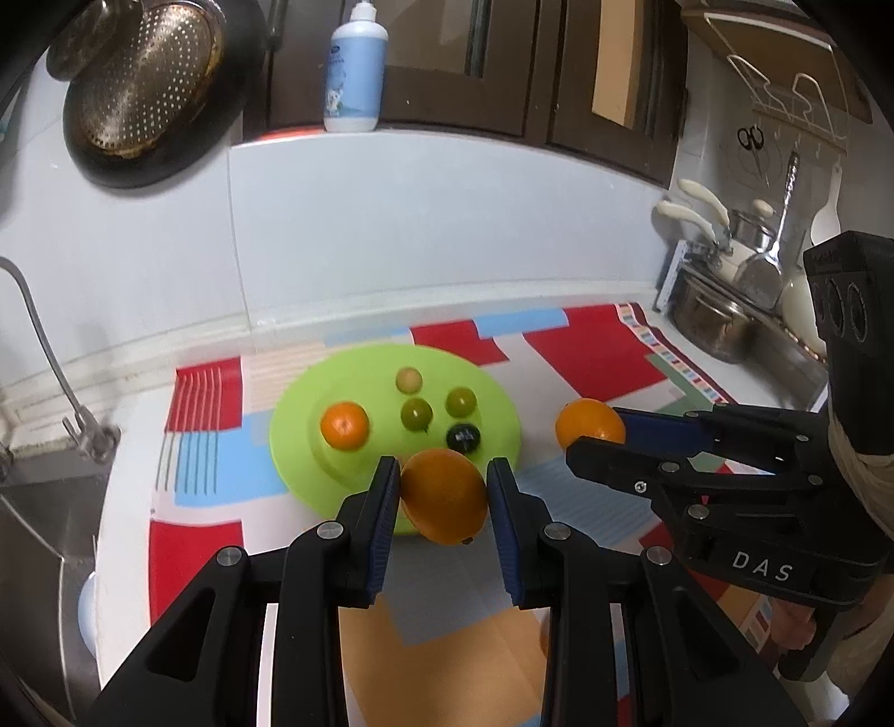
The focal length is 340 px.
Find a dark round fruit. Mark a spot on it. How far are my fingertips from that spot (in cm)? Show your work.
Where the fingertips would meet: pixel (442, 469), depth ~ 13.1 cm
Dark round fruit: pixel (464, 438), depth ~ 27.3 cm
Ahead = object depth - fingertip depth = 27.3 - 13.1 = 14.2 cm
Right of the fingertips ~ 1.7 cm
Down from the fingertips ~ 1.2 cm
Straight-line distance = sqrt(ahead**2 + right**2 + down**2) = sqrt(14.2**2 + 1.7**2 + 1.2**2) = 14.4 cm
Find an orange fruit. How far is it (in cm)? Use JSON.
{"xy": [442, 488], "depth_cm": 11.4}
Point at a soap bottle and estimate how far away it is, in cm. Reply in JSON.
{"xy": [349, 91], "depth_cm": 23.8}
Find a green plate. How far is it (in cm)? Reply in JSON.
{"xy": [321, 475], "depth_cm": 24.5}
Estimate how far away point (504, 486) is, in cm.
10.0
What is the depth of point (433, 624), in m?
0.177
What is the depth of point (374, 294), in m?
0.390
